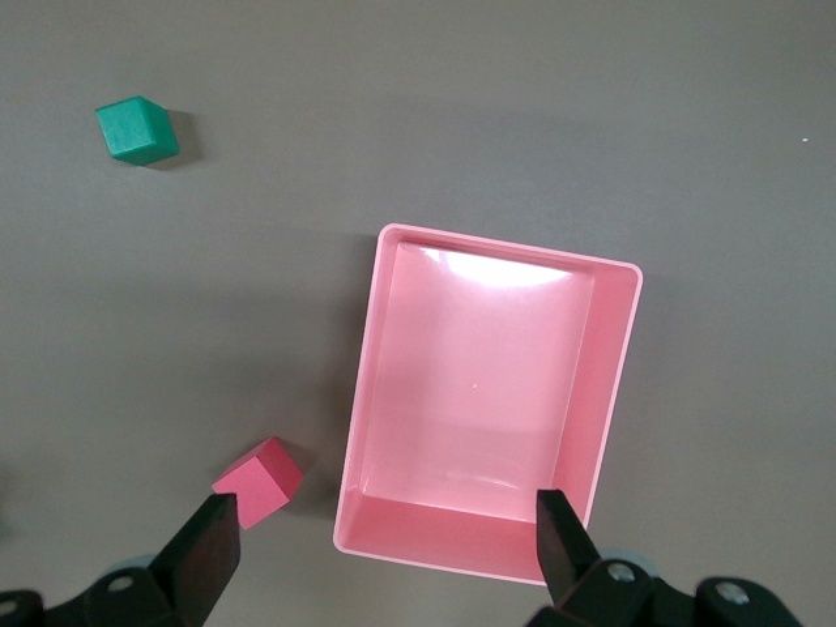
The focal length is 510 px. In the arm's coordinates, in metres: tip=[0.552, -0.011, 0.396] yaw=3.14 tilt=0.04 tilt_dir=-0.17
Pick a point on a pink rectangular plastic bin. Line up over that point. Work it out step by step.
Pink rectangular plastic bin: pixel (494, 342)
Spot straight below the gripper: (423, 330)
Gap right in the image: about 0.078 m
Gap up in the image: about -0.014 m
Image right, in the arm's axes = (cos(yaw), sin(yaw)) = (cos(3.14), sin(3.14)) = (-1.000, 0.002)
Image up, in the arm's axes = (-sin(yaw), cos(yaw)) = (-0.002, -1.000)
Move = gap right * image right + gap up * image up = 0.078 * (-1.000, 0.002) + (-0.014) * (-0.002, -1.000) = (-0.078, 0.014) m
Goal = tip + move = (0.552, -0.011) + (-0.078, 0.014) = (0.474, 0.003) m
Distance to move = sqrt((-0.078)^2 + 0.014^2) = 0.079 m
Lined up before the move (within 0.02 m)? 0.079 >= 0.02, so no
